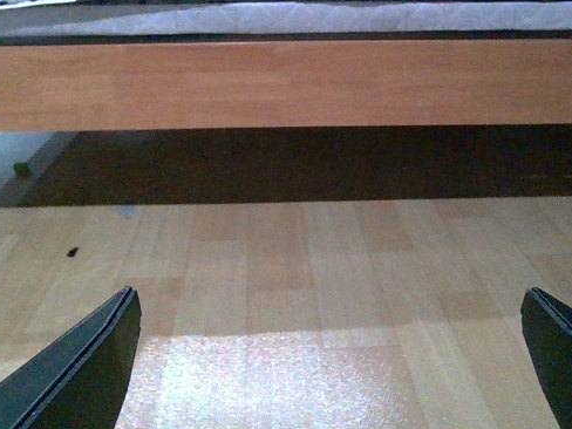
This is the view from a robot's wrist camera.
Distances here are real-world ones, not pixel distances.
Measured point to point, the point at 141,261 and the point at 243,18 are 516 millimeters apart.
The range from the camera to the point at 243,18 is 832 millimeters.
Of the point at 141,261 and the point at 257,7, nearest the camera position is the point at 257,7.
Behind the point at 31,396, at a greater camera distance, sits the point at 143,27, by 763 millimeters.
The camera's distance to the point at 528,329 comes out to 99 millimeters.
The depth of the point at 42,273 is 921 millimeters.
